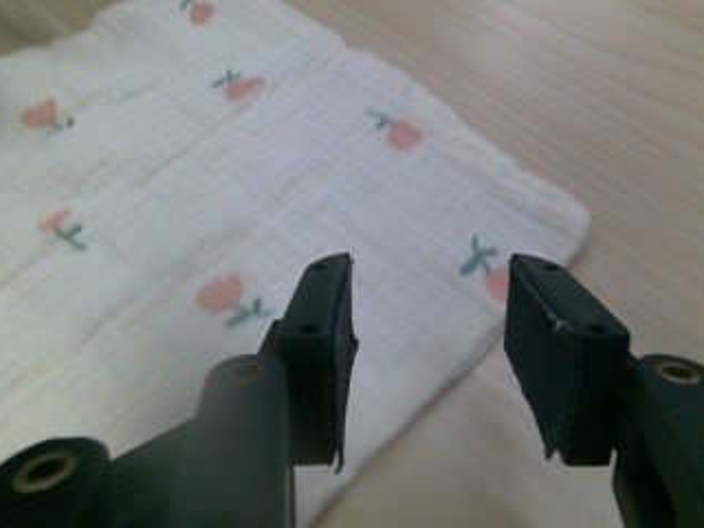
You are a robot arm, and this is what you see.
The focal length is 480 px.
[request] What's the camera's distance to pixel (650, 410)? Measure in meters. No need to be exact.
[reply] Around 0.06 m
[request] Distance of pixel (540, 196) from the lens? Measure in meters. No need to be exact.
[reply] Around 0.17 m
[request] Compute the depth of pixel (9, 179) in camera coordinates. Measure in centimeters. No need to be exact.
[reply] Around 22 cm
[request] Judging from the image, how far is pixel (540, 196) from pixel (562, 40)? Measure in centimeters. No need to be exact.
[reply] Around 9 cm
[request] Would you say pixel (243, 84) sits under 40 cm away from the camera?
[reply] Yes
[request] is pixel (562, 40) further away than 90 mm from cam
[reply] Yes
